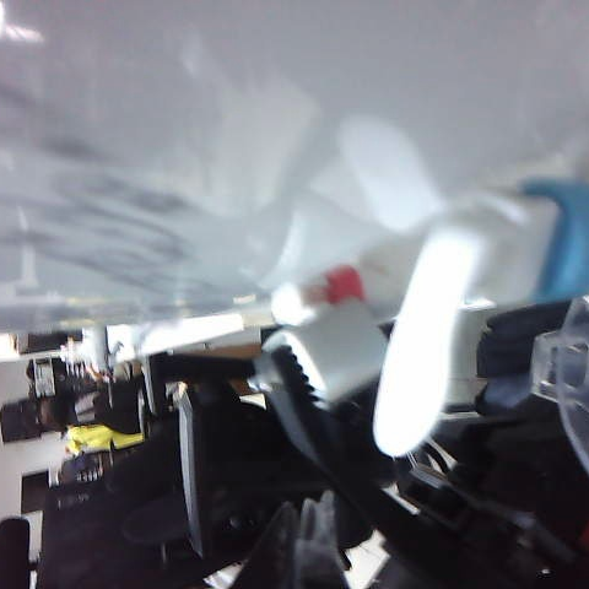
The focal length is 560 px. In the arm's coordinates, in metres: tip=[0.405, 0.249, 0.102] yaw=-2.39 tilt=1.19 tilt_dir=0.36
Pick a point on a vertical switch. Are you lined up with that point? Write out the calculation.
Vertical switch: pixel (421, 344)
Spot straight below the gripper: (451, 476)
Offset right in the picture ≈ -0.009 m
Offset up in the picture ≈ 0.024 m
Picture right, in the arm's axes = (cos(yaw), sin(yaw)) = (cos(-2.39), sin(-2.39)) = (-0.731, -0.683)
Picture up, in the arm's axes = (-sin(yaw), cos(yaw)) = (0.683, -0.731)
Move = offset right × picture right + offset up × picture up = -0.009 × (-0.731, -0.683) + 0.024 × (0.683, -0.731) = (0.023, -0.011) m
New position = tip + move = (0.405, 0.249) + (0.023, -0.011) = (0.428, 0.238) m
Length of the move = √(0.023² + (-0.011)²) = 0.025 m
Lined up (within 0.02 m)? 0.025 ≥ 0.02, so no
